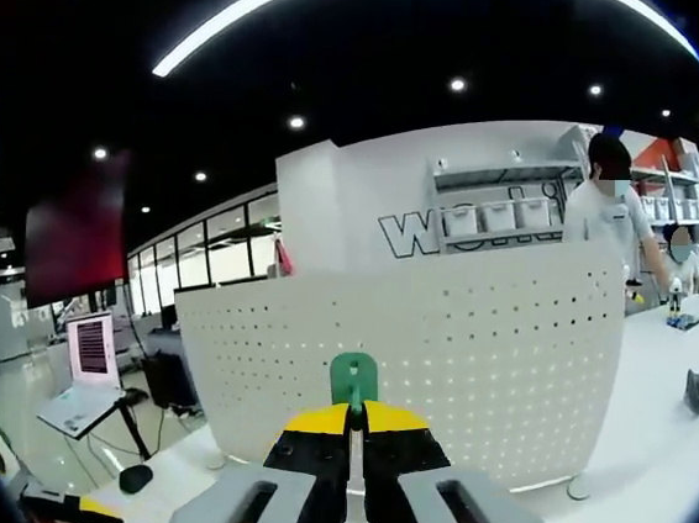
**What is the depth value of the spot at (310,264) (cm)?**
Around 274.4 cm.

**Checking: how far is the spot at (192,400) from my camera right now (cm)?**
I'd estimate 197.1 cm.

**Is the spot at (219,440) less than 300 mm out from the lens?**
No

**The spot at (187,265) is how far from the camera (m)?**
Estimated at 4.522 m.

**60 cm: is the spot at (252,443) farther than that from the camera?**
No

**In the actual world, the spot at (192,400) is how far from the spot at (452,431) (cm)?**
I'd say 266.9 cm.

